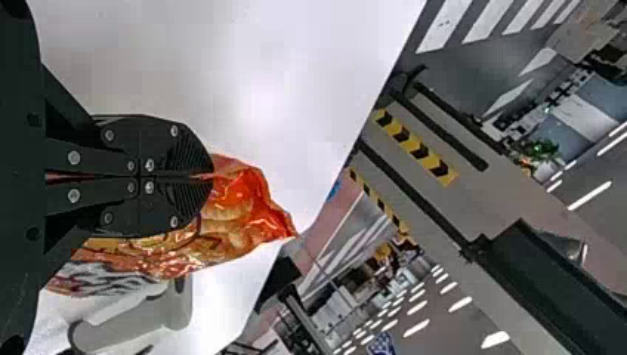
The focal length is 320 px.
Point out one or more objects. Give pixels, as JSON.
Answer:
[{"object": "bag", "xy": [241, 203]}]

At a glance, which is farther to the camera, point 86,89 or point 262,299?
point 262,299

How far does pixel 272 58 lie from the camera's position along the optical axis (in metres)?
0.31

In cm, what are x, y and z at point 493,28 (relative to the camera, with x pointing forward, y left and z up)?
(296.1, -167.2, 137.3)

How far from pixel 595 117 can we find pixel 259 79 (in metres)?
15.25

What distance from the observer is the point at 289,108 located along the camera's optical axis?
39.4cm

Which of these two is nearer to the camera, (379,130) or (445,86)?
(379,130)

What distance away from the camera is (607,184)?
265.01 inches

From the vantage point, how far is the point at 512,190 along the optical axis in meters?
2.42

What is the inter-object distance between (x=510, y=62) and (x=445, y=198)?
3.32m

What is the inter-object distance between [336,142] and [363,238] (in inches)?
269.36

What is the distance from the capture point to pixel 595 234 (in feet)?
7.71

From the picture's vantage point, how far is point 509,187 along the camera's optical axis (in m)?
2.44

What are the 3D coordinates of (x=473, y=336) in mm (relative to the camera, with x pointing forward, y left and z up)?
(5484, -2764, -2773)

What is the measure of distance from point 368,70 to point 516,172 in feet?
8.72

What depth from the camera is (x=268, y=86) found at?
1.114 ft

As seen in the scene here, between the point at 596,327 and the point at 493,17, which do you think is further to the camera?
the point at 493,17

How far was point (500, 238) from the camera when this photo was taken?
145.1 centimetres
